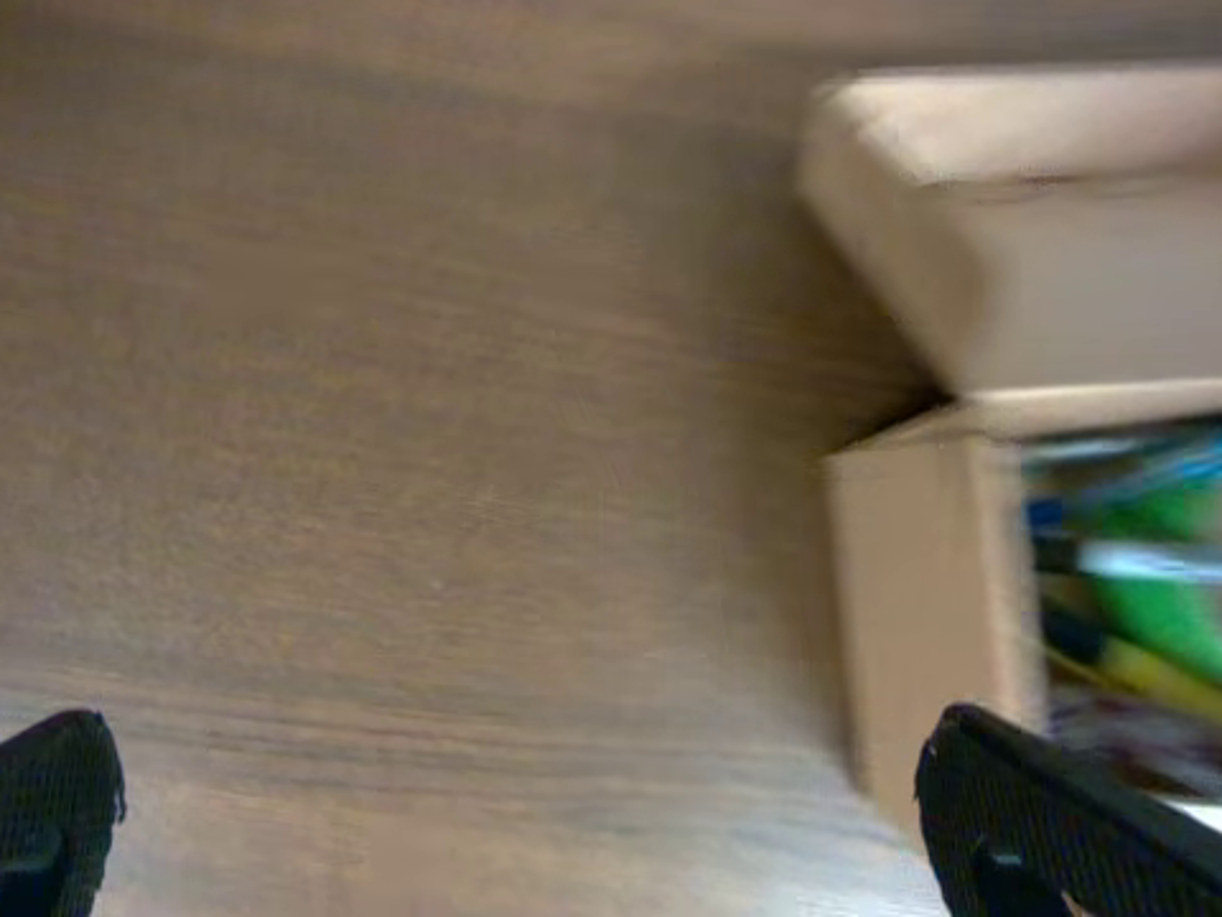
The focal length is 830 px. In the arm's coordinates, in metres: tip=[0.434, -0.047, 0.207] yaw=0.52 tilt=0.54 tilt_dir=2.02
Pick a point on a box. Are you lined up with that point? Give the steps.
Box: pixel (1083, 215)
Spot straight below the gripper: (506, 600)
Offset right in the picture ≈ 0.219 m
Offset up in the picture ≈ 0.149 m
Picture right, in the arm's axes = (cos(yaw), sin(yaw)) = (cos(0.52), sin(0.52)) = (0.868, 0.497)
Picture up, in the arm's axes = (-sin(yaw), cos(yaw)) = (-0.497, 0.868)
Move = offset right × picture right + offset up × picture up = 0.219 × (0.868, 0.497) + 0.149 × (-0.497, 0.868) = (0.116, 0.238) m
Target = tip + move = (0.434, -0.047) + (0.116, 0.238) = (0.550, 0.191) m
Length of the move = √(0.116² + 0.238²) = 0.265 m
Lined up (within 0.02 m)? 0.265 ≥ 0.02, so no
